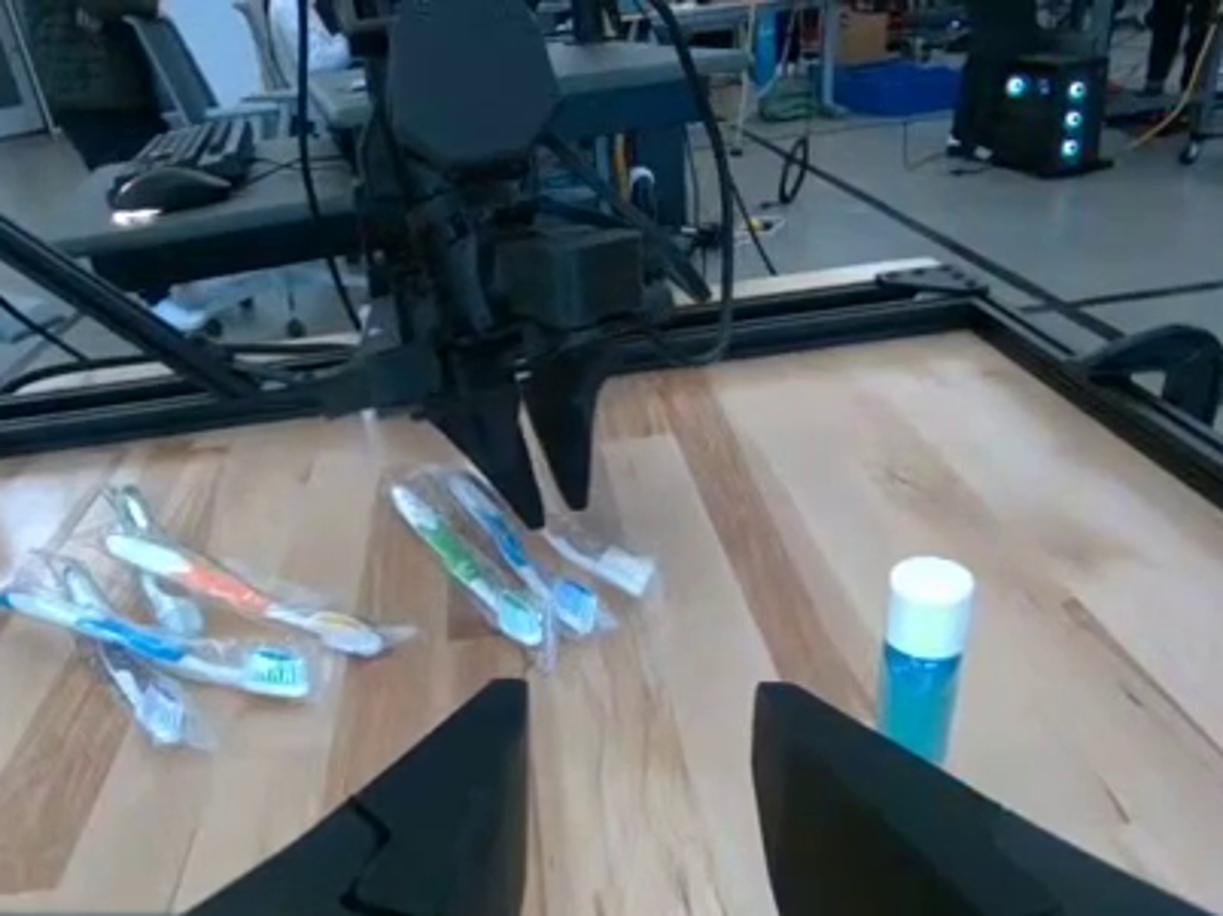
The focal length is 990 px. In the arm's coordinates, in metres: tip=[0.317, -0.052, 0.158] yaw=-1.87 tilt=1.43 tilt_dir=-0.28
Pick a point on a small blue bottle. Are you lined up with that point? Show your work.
Small blue bottle: pixel (929, 588)
Going straight down, the gripper lands: below the picture
Gap right in the picture ≈ 0.085 m
Gap up in the picture ≈ 0.145 m
Picture right, in the arm's axes = (cos(yaw), sin(yaw)) = (cos(-1.87), sin(-1.87)) = (-0.295, -0.956)
Picture up, in the arm's axes = (-sin(yaw), cos(yaw)) = (0.956, -0.295)
Move = gap right · picture right + gap up · picture up = 0.085 · (-0.295, -0.956) + 0.145 · (0.956, -0.295) = (0.114, -0.124) m
New position = tip + move = (0.317, -0.052) + (0.114, -0.124) = (0.431, -0.176) m
Distance to move = √(0.114² + (-0.124)²) = 0.168 m
Lined up (within 0.02 m)? 0.168 ≥ 0.02, so no
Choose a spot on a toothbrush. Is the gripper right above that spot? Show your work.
Toothbrush: pixel (159, 558)
Going straight down, the gripper lands: below the picture
Gap right in the picture ≈ -0.220 m
Gap up in the picture ≈ 0.337 m
Picture right, in the arm's axes = (cos(yaw), sin(yaw)) = (cos(-1.87), sin(-1.87)) = (-0.295, -0.956)
Picture up, in the arm's axes = (-sin(yaw), cos(yaw)) = (0.956, -0.295)
Move = gap right · picture right + gap up · picture up = -0.220 · (-0.295, -0.956) + 0.337 · (0.956, -0.295) = (0.387, 0.111) m
New position = tip + move = (0.317, -0.052) + (0.387, 0.111) = (0.704, 0.059) m
Distance to move = √(0.387² + 0.111²) = 0.403 m
Lined up (within 0.02 m)? 0.403 ≥ 0.02, so no
